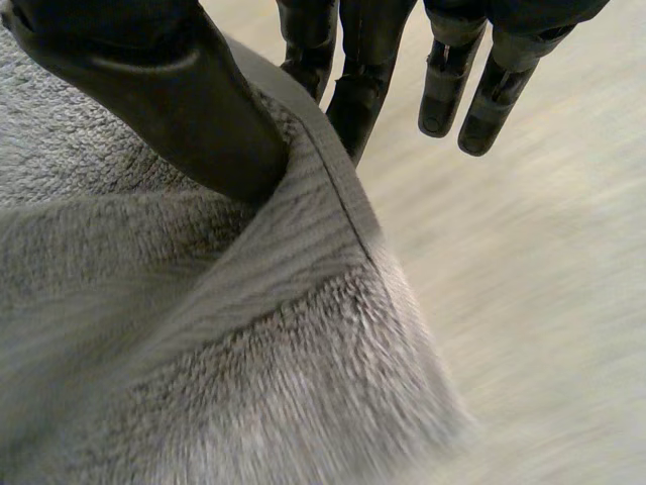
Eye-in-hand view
how far is point (x=636, y=267) from point (x=549, y=89) in real life
(Unit: m) Number only.
0.274
Point (x=609, y=275) is how far from the camera? (Unit: m) Number only.
0.517
Tell me the distance from the viewpoint to point (x=580, y=413). (Unit: m) Number only.
0.499
Calculate the distance from point (x=593, y=63) to point (x=580, y=413). (Unit: m) Number only.
0.484
